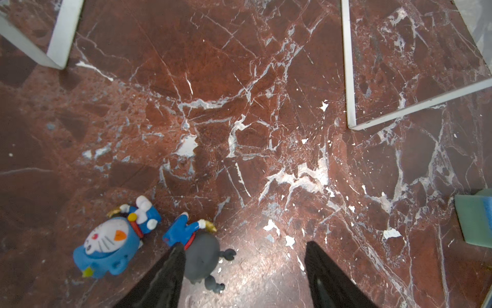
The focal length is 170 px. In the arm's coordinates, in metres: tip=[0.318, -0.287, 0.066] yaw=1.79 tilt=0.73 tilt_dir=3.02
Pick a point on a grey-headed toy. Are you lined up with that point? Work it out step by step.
Grey-headed toy: pixel (202, 253)
Spot straight below the gripper: (224, 232)
Offset right in the picture ~ -0.019 m
Offset up in the picture ~ -0.008 m
Picture right, in the arm's axes = (cos(yaw), sin(yaw)) = (cos(1.79), sin(1.79)) = (-0.217, 0.976)
Picture up, in the arm's axes = (-sin(yaw), cos(yaw)) = (-0.976, -0.217)
Move = offset right * picture right + offset up * picture up = -0.019 * (-0.217, 0.976) + (-0.008) * (-0.976, -0.217) = (0.012, -0.017) m
Target = tip + move = (0.318, -0.287) + (0.012, -0.017) = (0.330, -0.304) m
Distance to move = sqrt(0.012**2 + (-0.017)**2) = 0.021 m
Lined up (within 0.02 m)? 0.021 >= 0.02, so no
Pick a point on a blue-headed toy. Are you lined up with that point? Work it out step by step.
Blue-headed toy: pixel (111, 240)
Spot straight below the gripper: (224, 232)
Offset right in the picture ~ -0.073 m
Offset up in the picture ~ 0.005 m (measured in the arm's xy plane; from this camera angle, the point appears below the landing spot)
Picture right, in the arm's axes = (cos(yaw), sin(yaw)) = (cos(1.79), sin(1.79)) = (-0.217, 0.976)
Picture up, in the arm's axes = (-sin(yaw), cos(yaw)) = (-0.976, -0.217)
Move = offset right * picture right + offset up * picture up = -0.073 * (-0.217, 0.976) + 0.005 * (-0.976, -0.217) = (0.011, -0.072) m
Target = tip + move = (0.318, -0.287) + (0.011, -0.072) = (0.329, -0.359) m
Distance to move = sqrt(0.011**2 + (-0.072)**2) = 0.073 m
Lined up (within 0.02 m)? 0.073 >= 0.02, so no
